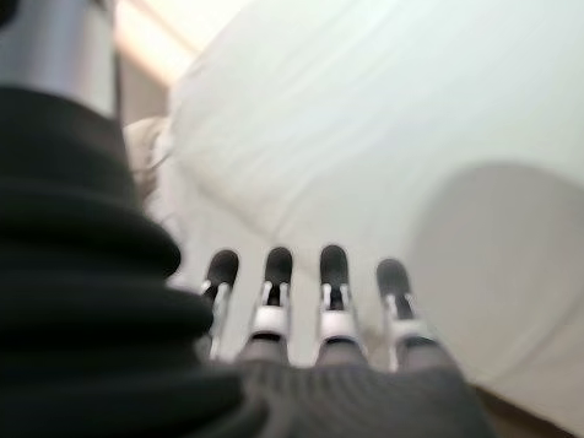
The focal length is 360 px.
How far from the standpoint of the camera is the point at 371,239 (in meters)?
0.332

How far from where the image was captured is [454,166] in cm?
30.5

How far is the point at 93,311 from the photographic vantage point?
0.158 feet

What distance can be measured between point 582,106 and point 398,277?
23.2 centimetres

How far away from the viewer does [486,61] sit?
0.321 m

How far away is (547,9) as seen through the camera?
0.305 metres

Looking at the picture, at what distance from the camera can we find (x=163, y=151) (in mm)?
1383

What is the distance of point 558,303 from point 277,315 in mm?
230

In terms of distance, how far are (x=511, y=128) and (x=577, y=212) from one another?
79 mm

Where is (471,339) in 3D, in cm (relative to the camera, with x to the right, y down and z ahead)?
(13.9, 9.3, 28.3)

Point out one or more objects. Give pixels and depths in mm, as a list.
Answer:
- duvet [442, 93]: 336 mm

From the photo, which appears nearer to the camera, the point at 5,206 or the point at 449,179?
the point at 5,206

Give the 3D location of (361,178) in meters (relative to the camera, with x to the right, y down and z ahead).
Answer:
(0.067, -0.039, 0.356)

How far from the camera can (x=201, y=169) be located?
2.020 feet

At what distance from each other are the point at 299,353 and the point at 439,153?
0.850ft

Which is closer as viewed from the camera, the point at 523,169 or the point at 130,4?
the point at 523,169

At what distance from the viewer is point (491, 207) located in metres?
0.283

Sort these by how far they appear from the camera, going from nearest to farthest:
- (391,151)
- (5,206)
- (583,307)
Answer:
(5,206) → (583,307) → (391,151)
